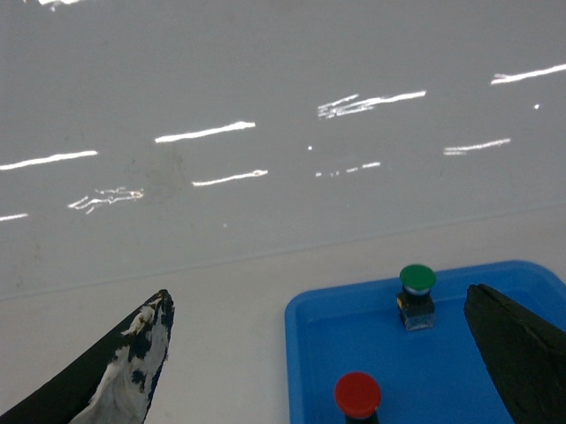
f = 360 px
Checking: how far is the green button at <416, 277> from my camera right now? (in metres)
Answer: 0.389 m
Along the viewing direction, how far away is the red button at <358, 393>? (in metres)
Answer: 0.294 m
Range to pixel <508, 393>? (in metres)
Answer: 0.084 m
